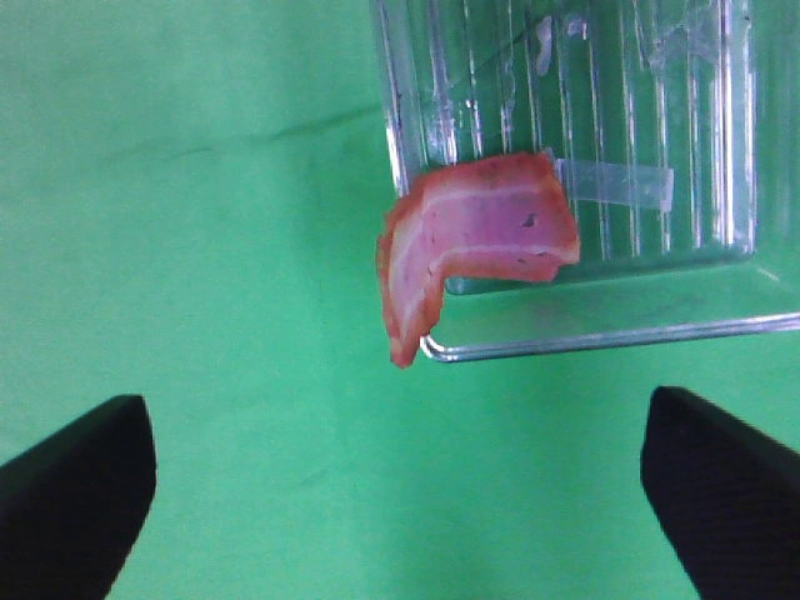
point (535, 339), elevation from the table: 46 millimetres.
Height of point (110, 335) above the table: 0 millimetres.
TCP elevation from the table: 133 millimetres.
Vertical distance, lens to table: 240 millimetres.
